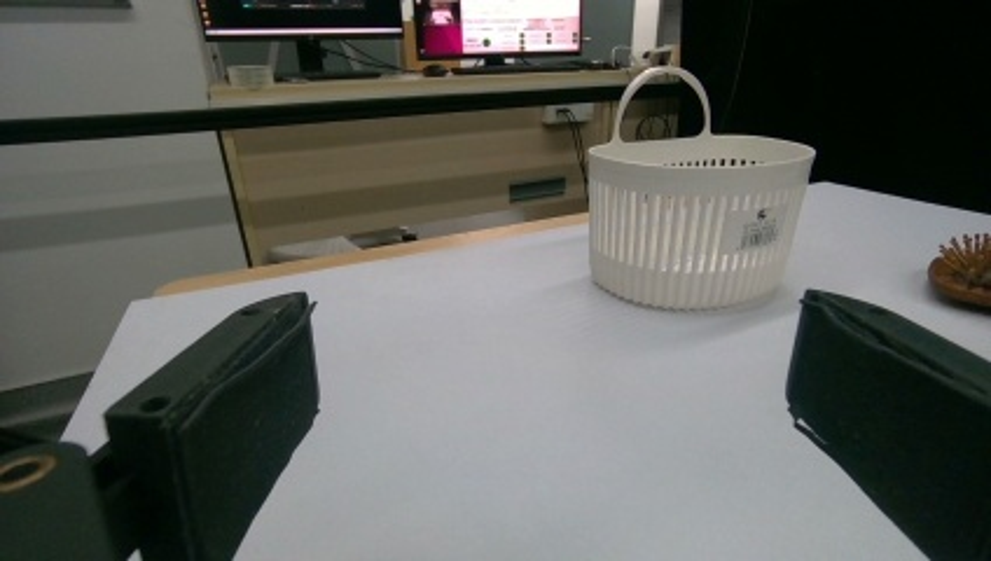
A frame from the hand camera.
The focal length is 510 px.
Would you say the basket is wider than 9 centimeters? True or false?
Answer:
true
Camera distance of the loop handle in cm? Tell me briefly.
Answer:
The distance from the camera to the loop handle is 37.8 centimeters.
